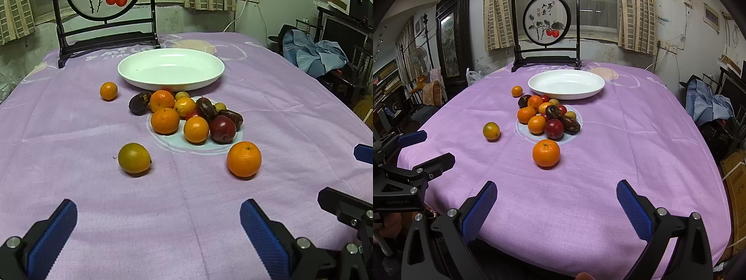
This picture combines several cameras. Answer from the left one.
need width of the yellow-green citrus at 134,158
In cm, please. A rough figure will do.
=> 4 cm.
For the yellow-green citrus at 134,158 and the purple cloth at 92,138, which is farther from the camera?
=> The purple cloth.
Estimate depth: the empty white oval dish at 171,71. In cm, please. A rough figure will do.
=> 49 cm.
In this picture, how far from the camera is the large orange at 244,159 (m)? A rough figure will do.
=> 0.22 m.
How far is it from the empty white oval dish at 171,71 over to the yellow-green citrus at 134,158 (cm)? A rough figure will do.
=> 32 cm.
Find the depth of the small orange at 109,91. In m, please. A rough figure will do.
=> 0.38 m.
